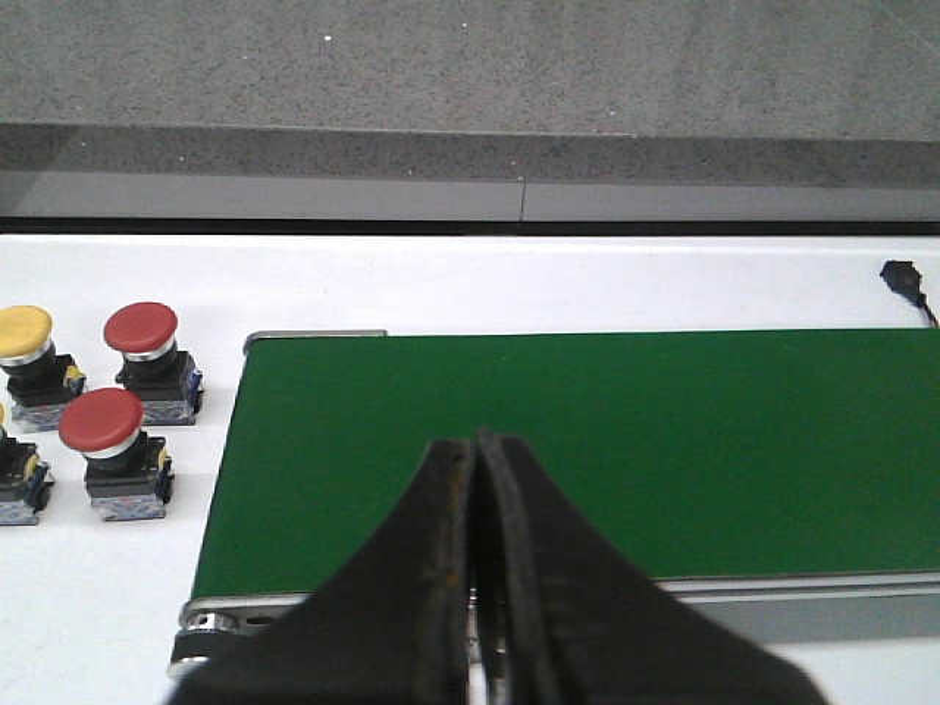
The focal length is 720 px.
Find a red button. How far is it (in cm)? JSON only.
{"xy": [138, 329], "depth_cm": 39.8}
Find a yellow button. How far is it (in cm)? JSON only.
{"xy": [24, 323], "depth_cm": 39.6}
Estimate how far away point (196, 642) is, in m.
0.284
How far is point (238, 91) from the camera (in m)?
0.551
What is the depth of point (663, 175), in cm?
56.0
